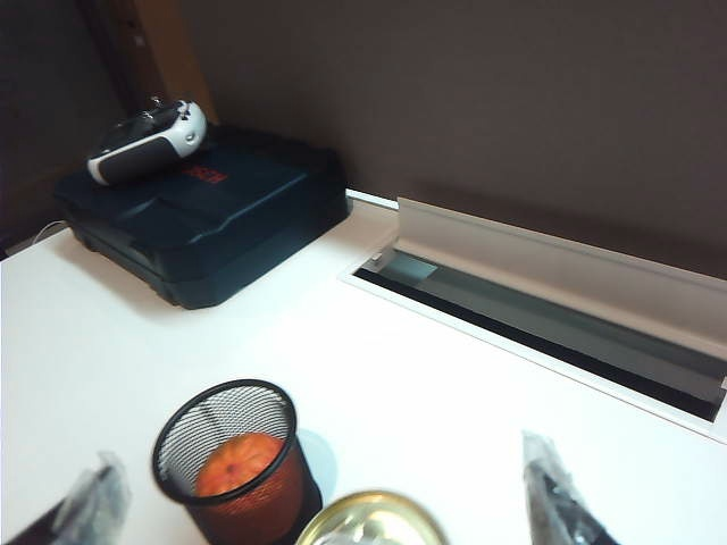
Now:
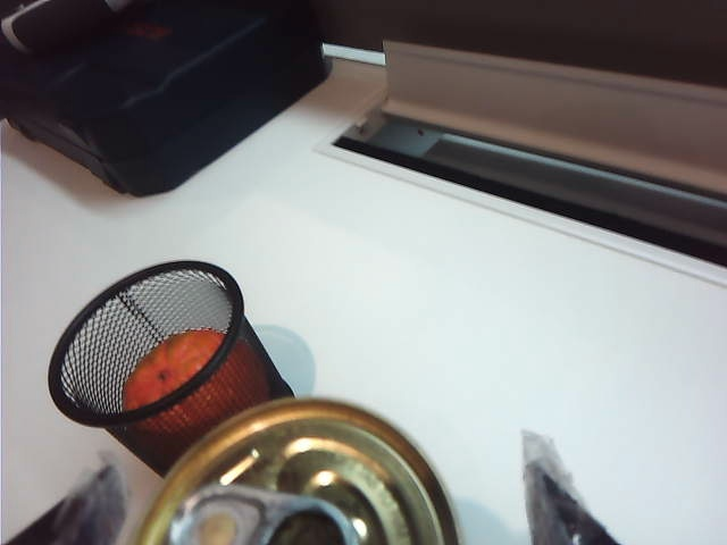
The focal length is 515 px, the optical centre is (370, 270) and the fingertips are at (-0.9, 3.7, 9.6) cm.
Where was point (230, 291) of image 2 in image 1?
[285, 405]
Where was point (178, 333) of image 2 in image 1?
[239, 434]
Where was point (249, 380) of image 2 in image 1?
[291, 477]
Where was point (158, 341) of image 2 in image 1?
[222, 439]
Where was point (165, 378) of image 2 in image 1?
[232, 471]
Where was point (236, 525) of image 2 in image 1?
out of view
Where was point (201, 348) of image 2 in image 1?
[258, 448]
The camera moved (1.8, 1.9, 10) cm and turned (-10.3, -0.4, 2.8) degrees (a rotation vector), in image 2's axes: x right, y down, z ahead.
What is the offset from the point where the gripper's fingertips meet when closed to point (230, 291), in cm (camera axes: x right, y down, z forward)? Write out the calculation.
Same point in image 1: (285, 405)
Lens distortion: small
Corrected for the turn = (285, 405) rotated by (10.3, 0.4, -2.8) degrees = (295, 313)
Parallax in x = 295 - 230 = 65 px
Pixels from centre = 295 - 370 = -75 px
Depth = (focal length · move right - pixels from centre · move ahead) / parallax = (515 · 1.8 - (-75) · 10) / 65 = (927 - (-750)) / 65 = 1677 / 65 = 25.8 cm
Right of the camera = (x - centre x) · depth / focal length = (230 - 370) · 25.8 / 515 = -7.0 cm
Down from the camera = (y - centre y) · depth / focal length = (291 - 270) · 25.8 / 515 = 1.1 cm
From the fingertips = (right, down, depth) - fingertips = (-7.0, 1.1, 25.8) - (-0.9, 3.7, 9.6) = (-6.1, -2.6, 16.2) cm
Would closing now pinch that exact spot? no
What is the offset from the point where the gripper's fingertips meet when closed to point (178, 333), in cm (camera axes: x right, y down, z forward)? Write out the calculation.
Same point in image 1: (239, 434)
Lens distortion: small
Corrected for the turn = (239, 434) rotated by (10.3, 0.4, -2.8) degrees = (254, 342)
Parallax in x = 254 - 178 = 76 px
Pixels from centre = 254 - 370 = -116 px
Depth = (focal length · move right - pixels from centre · move ahead) / parallax = (515 · 1.8 - (-116) · 10) / 76 = (927 - (-1160)) / 76 = 2087 / 76 = 27.5 cm
Right of the camera ≈ -10.1 cm
Down from the camera ≈ 3.3 cm
From the fingertips = (right, down, depth) - fingertips = (-10.1, 3.3, 27.5) - (-0.9, 3.7, 9.6) = (-9.2, -0.4, 17.9) cm
Would closing now pinch that exact spot? no
